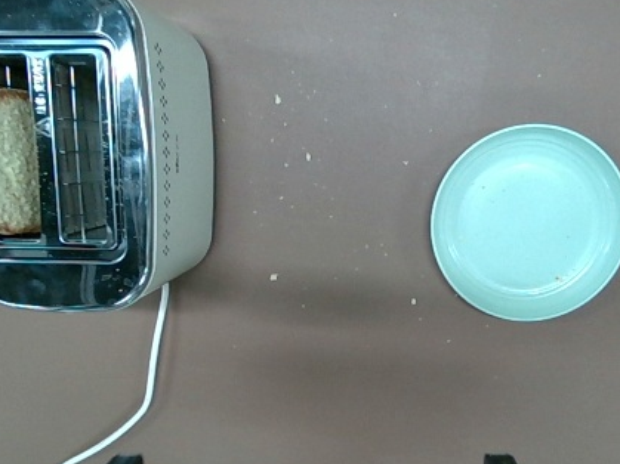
I'd like the distance from the camera to the spot at pixel (333, 220). Use cm. Number only.

59.9

Who's farther from the camera here, the spot at pixel (80, 235) or the spot at pixel (228, 433)?

spot at pixel (228, 433)

Is the spot at pixel (93, 118) further back in the scene than the spot at pixel (233, 84)?

nope

please estimate depth for the spot at pixel (33, 350)
Use cm. Number only.

66.2

Find the depth of the spot at pixel (489, 222). Use cm. Number only.

57.2

